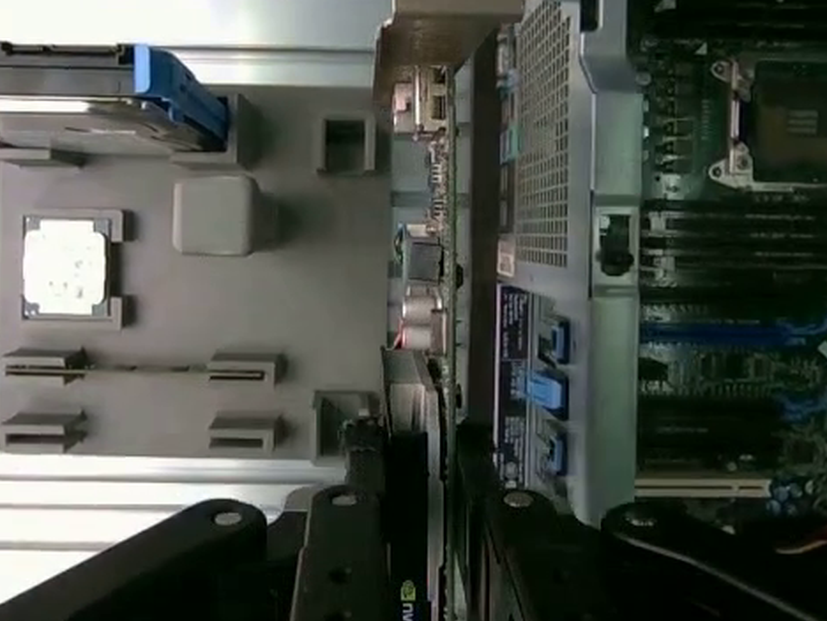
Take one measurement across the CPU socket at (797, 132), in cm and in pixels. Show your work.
Physical span: about 7.3 cm
Endpoints: (796, 187), (799, 53)
Span in the image = sqrt((799 - 796)^2 + (187 - 53)^2) = 134 px
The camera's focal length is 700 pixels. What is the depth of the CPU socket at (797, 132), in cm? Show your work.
Depth = focal length * physical span / span in the image = 700 * 7.3 / 134 = 38.1 cm
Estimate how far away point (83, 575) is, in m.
0.086
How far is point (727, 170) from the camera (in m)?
0.373
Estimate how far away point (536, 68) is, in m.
0.300
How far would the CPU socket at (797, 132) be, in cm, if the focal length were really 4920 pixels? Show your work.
Depth = focal length * physical span / span in the image = 4920 * 7.3 / 134 = 268.0 cm
